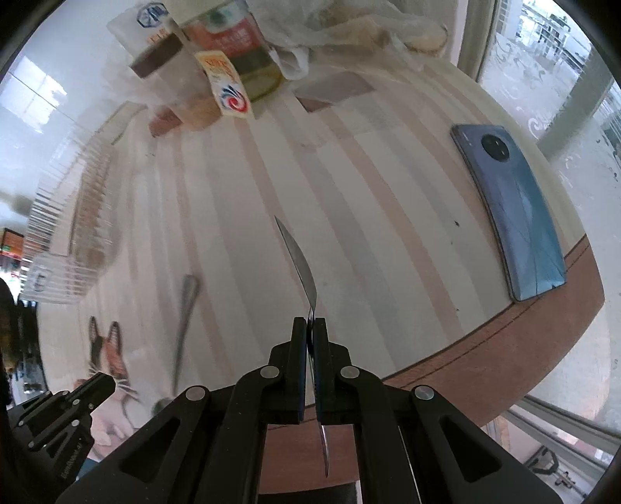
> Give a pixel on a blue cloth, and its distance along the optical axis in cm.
not in view
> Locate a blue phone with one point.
column 512, row 213
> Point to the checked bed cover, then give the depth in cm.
no checked bed cover in this image
